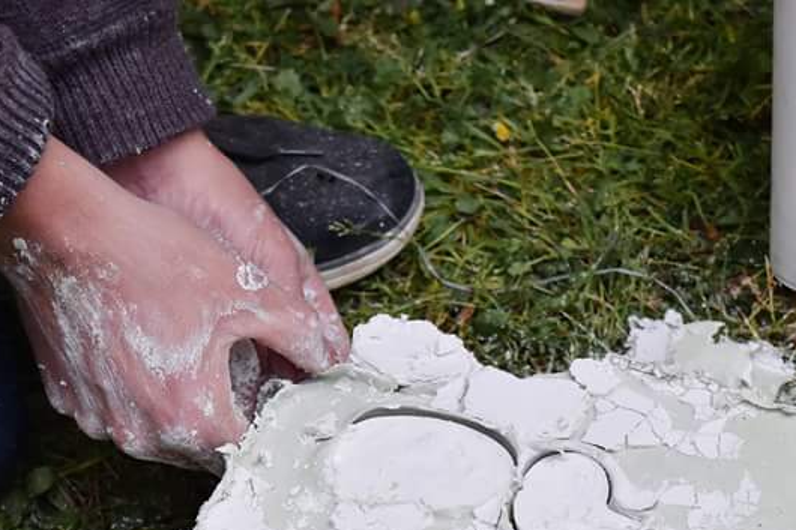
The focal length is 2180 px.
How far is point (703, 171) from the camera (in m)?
1.374
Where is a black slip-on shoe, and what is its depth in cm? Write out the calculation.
Location: (328, 189)
Edge pixels: (217, 117), (406, 242)
Span in pixels = sqrt((406 - 217)^2 + (242 - 117)^2) = 227 px
Real span ≈ 14.0 cm
Depth = focal length * real span / span in pixels = 2180 * 14.0 / 227 = 134.4 cm
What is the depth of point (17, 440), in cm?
125.2
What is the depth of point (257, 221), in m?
1.186
